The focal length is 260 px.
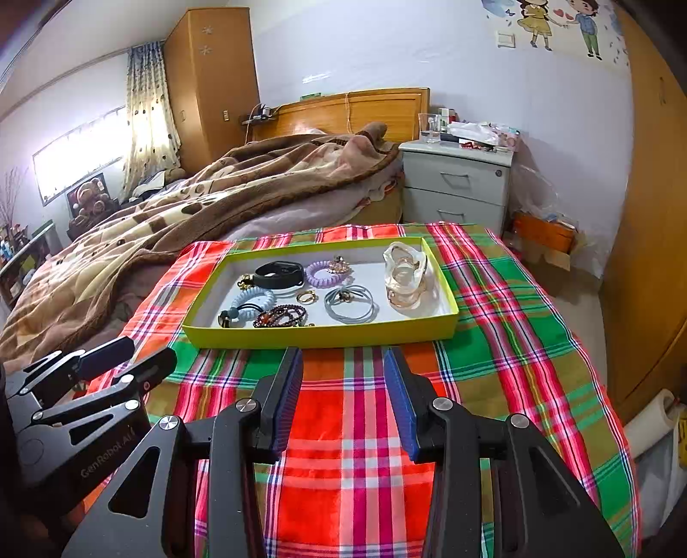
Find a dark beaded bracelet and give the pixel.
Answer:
[281, 316]

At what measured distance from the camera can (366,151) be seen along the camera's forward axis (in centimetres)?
86.4

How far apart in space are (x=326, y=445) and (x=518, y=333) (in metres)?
0.214

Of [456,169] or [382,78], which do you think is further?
[382,78]

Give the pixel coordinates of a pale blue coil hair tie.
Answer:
(253,303)

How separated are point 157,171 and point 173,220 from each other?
1877 mm

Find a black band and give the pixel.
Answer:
[278,275]

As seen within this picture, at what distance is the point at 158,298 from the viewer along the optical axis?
33.5 centimetres

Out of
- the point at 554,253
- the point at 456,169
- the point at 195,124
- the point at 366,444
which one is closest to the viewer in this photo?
the point at 366,444

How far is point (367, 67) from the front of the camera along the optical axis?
113.9 cm

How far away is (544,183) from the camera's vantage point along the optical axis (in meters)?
0.786

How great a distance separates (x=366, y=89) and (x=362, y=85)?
3.7 centimetres

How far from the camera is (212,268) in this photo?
1.264 feet

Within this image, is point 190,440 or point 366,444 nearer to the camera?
point 190,440

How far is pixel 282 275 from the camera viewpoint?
30.6 centimetres

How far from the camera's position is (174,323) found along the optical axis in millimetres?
293

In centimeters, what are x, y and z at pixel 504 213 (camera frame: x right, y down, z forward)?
(55.3, -25.5, 74.9)

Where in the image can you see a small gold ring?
[307, 295]

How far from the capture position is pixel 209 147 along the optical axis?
1.616 meters

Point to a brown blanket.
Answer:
[241, 189]

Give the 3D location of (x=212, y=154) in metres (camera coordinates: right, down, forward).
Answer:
(-0.982, -1.019, 1.658)

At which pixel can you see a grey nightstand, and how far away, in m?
(457, 189), 0.795 m

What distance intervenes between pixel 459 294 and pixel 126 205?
2395 millimetres
